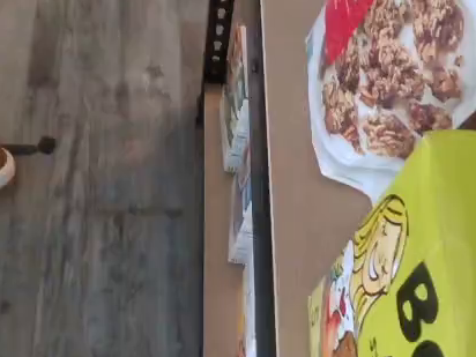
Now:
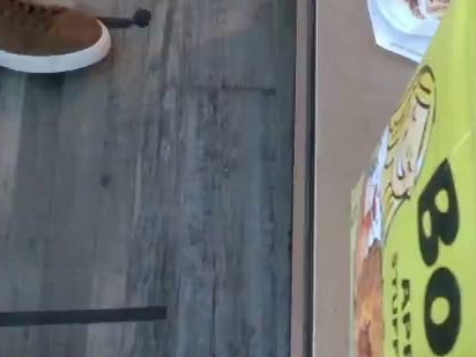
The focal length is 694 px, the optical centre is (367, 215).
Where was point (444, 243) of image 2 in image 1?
[425, 322]
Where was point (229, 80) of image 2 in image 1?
[136, 203]
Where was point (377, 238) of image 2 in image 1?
[349, 330]
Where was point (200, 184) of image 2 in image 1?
[105, 306]
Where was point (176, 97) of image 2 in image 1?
[80, 221]
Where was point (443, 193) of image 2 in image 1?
[421, 286]
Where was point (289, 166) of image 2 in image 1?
[197, 286]
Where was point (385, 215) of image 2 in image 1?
[357, 310]
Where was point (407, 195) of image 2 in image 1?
[383, 292]
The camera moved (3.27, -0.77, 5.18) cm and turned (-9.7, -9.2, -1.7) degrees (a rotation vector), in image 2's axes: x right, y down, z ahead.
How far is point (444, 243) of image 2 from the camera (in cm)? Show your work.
In image 1: (425, 322)
Lens distortion: small
Without the rotation = (425, 322) rotated by (9.7, 9.2, 1.7) degrees = (537, 208)
Shift in x = 537 - 444 = 93 px
Pixels from centre = 537 - 367 = 170 px
Depth = (focal length × move right - pixels from centre × move ahead) / shift = (694 × 3.27 - 170 × 5.18) / 93 = (2269.38 - 880.6) / 93 = 1388.78 / 93 = 14.9 cm
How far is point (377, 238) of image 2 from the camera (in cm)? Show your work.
In image 1: (349, 330)
Lens distortion: small
Without the rotation = (349, 330) rotated by (9.7, 9.2, 1.7) degrees = (459, 213)
Shift in x = 459 - 377 = 82 px
Pixels from centre = 459 - 367 = 92 px
Depth = (focal length × move right - pixels from centre × move ahead) / shift = (694 × 3.27 - 92 × 5.18) / 82 = (2269.38 - 476.56) / 82 = 1792.82 / 82 = 21.9 cm
